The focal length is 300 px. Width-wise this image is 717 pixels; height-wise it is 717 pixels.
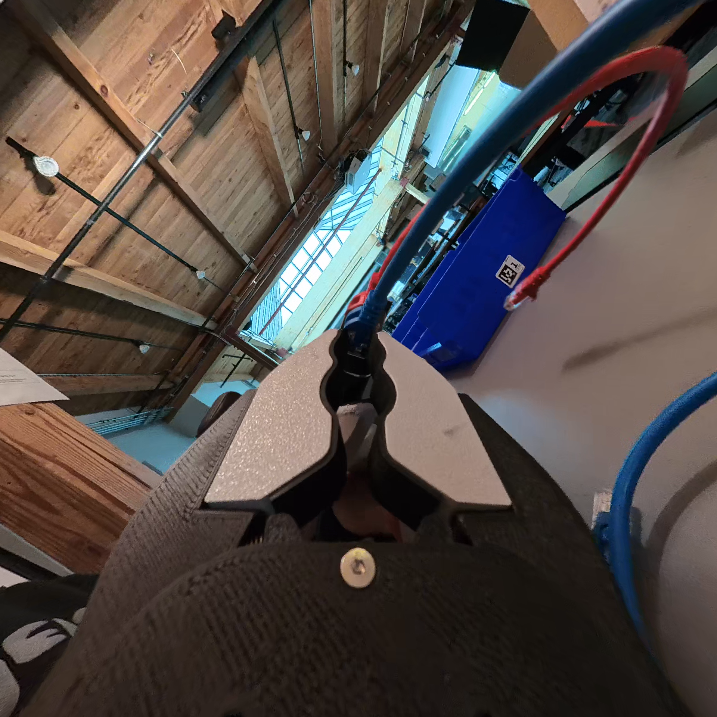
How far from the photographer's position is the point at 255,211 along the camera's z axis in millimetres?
4696

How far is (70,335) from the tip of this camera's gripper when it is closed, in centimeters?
433.3

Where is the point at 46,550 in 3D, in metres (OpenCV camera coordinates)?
(-0.672, 0.413, 0.647)

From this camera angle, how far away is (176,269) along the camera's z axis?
3970 mm

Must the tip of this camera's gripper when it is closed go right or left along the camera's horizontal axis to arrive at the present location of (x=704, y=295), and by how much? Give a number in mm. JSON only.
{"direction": "right", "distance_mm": 191}

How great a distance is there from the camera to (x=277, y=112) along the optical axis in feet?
12.533

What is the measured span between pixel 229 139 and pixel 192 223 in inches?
41.53

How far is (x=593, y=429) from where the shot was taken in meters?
0.176

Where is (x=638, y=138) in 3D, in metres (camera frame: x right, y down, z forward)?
(0.361, -0.284, 0.388)

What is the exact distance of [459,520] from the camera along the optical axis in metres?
0.062

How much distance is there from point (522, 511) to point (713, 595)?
97 mm

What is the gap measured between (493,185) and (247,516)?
5.810 meters

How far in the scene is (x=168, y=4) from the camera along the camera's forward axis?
2.197 meters

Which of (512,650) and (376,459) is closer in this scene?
(512,650)

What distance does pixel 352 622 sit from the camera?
4.4 cm

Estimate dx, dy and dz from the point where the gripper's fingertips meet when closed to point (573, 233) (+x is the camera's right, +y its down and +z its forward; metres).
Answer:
(0.276, -0.153, 0.242)

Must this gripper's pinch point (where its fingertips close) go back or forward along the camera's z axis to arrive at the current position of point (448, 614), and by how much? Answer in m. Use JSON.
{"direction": "back", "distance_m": 0.100}

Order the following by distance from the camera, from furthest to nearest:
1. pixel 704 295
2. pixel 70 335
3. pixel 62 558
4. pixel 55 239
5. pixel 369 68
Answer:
pixel 369 68, pixel 70 335, pixel 55 239, pixel 62 558, pixel 704 295

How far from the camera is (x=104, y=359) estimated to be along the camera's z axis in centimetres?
383.4

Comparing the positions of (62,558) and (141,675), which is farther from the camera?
(62,558)

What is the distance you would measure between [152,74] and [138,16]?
12.58 inches

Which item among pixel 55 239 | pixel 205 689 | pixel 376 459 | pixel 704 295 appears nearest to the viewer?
pixel 205 689

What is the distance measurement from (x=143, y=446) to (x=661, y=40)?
17.716 feet

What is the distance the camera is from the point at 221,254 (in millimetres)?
4603

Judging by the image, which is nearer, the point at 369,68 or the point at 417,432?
the point at 417,432

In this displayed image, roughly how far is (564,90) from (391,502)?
92 mm

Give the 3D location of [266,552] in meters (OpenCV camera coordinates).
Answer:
(-0.016, 0.034, 0.052)
